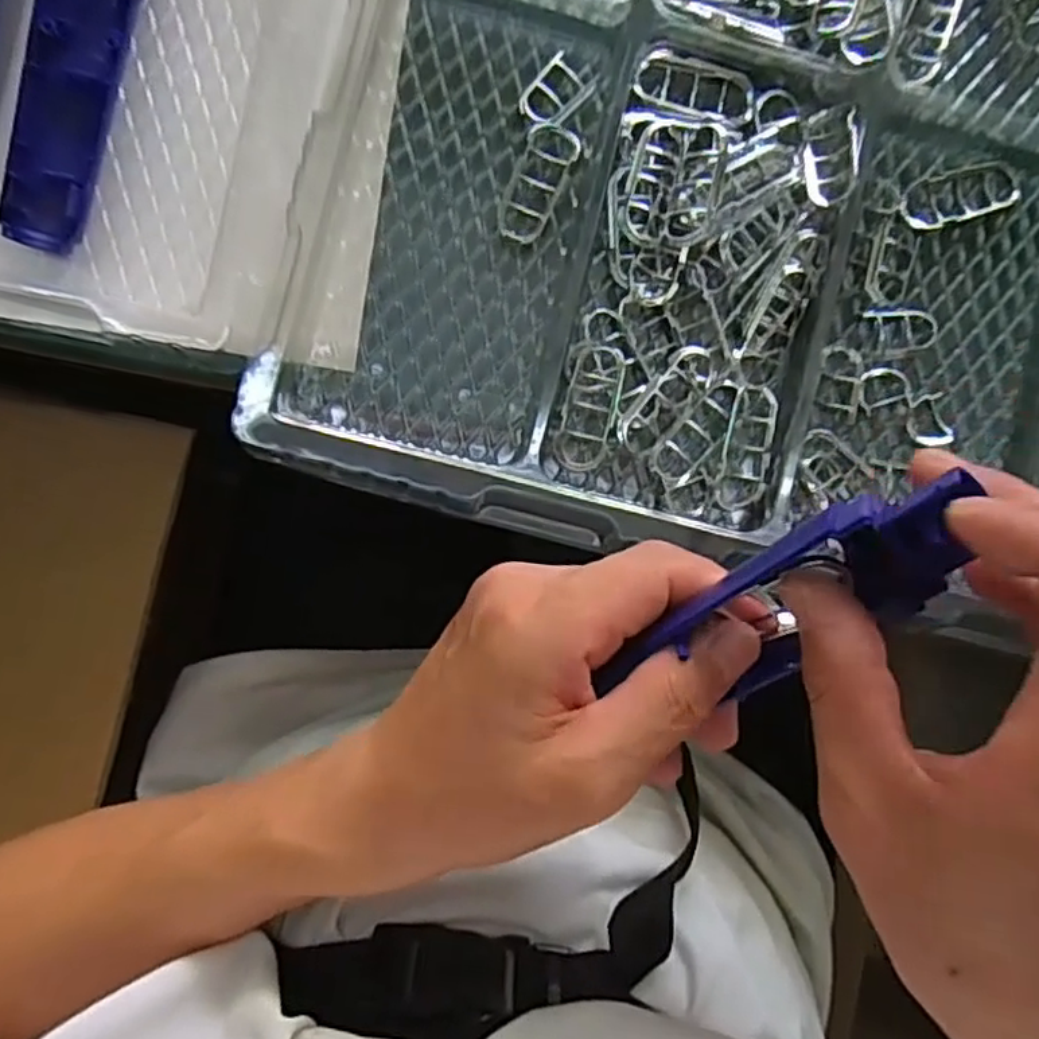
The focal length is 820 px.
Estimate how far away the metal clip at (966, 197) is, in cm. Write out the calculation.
Edge pixels: (898, 212), (1016, 180)
Real span: about 5.4 cm
Span in the image = sqrt((1016 - 898)^2 + (212 - 180)^2) = 122 px
Depth = focal length * real span / span in the image = 820 * 5.4 / 122 = 36.3 cm
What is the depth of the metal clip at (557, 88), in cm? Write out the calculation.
Edge pixels: (586, 67), (535, 125)
Real span: about 3.3 cm
Span in the image = sqrt((586 - 535)^2 + (125 - 67)^2) = 77 px
Depth = focal length * real span / span in the image = 820 * 3.3 / 77 = 35.1 cm
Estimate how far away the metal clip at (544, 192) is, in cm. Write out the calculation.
Edge pixels: (560, 127), (514, 243)
Real span: about 5.3 cm
Span in the image = sqrt((560 - 514)^2 + (243 - 127)^2) = 125 px
Depth = focal length * real span / span in the image = 820 * 5.3 / 125 = 34.8 cm
